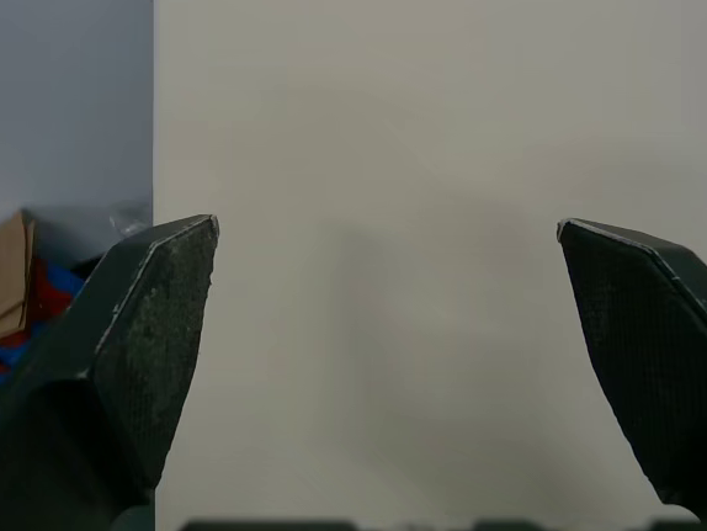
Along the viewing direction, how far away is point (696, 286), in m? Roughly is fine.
0.06 metres.
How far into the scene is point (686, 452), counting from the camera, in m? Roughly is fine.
0.06 metres.
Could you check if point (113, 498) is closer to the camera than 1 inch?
No.
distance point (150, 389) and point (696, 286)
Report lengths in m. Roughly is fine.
0.08 metres.
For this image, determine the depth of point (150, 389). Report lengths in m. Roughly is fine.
0.07 metres.
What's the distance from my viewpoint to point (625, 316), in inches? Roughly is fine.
3 inches.
